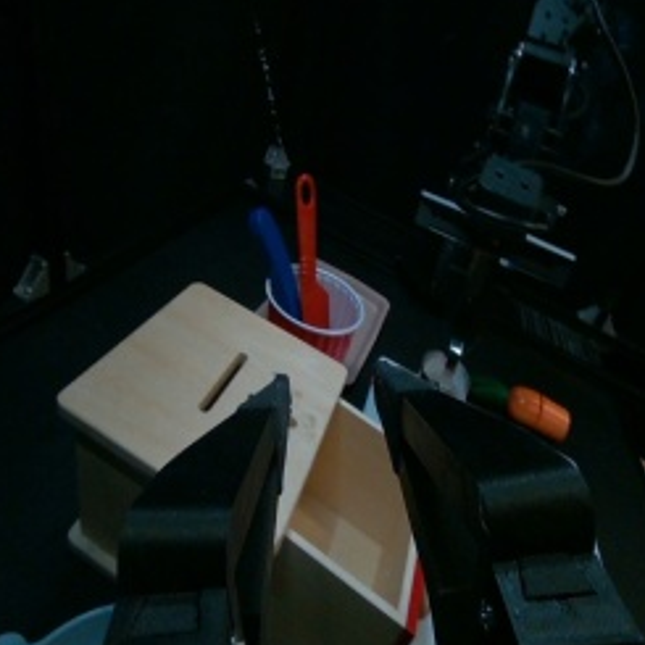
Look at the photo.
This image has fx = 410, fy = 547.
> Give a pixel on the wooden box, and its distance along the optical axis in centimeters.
(214,404), 26.7 cm
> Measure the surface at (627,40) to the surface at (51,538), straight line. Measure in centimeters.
98.1 cm
